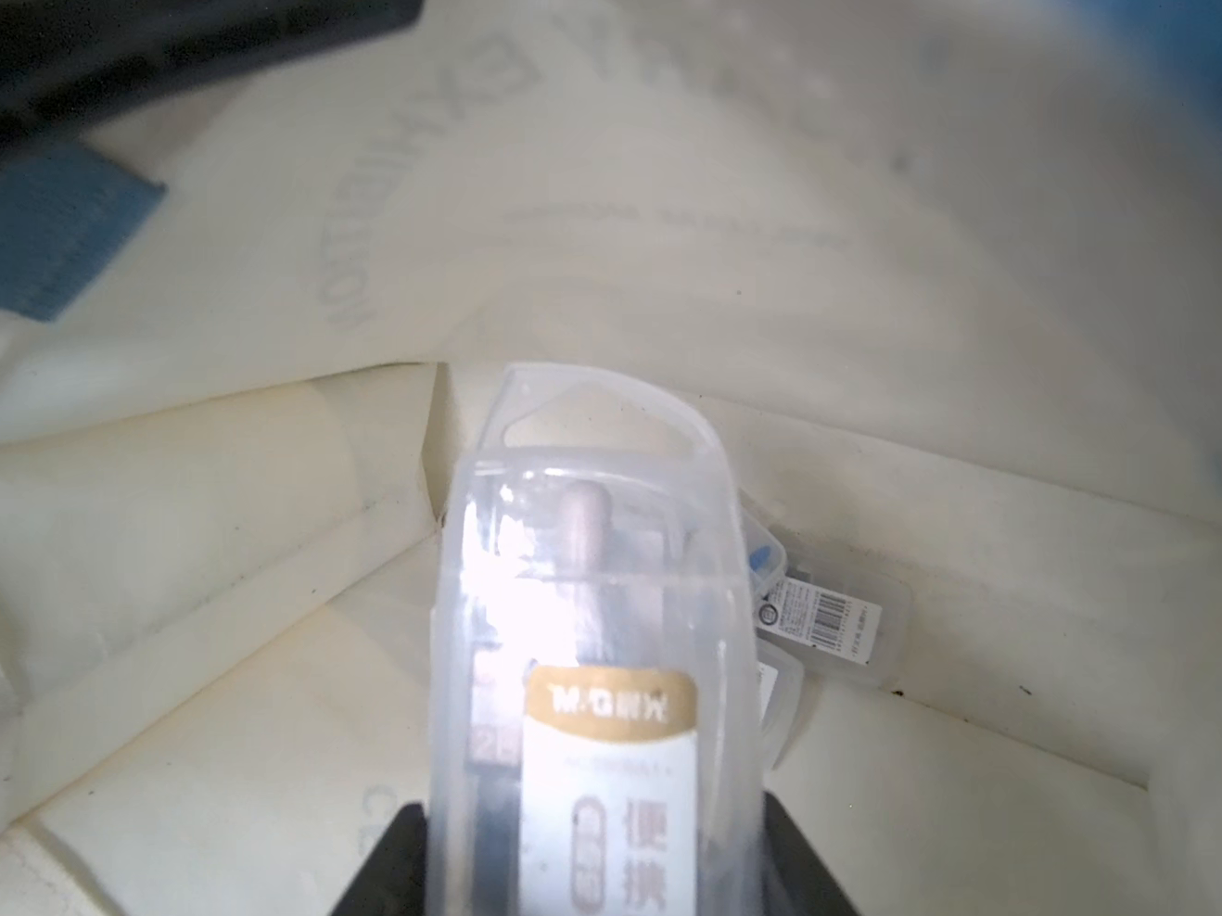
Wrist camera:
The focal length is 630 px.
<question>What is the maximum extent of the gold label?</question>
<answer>1.9 centimeters</answer>
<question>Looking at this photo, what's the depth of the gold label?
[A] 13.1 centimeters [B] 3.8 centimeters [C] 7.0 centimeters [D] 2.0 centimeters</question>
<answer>C</answer>
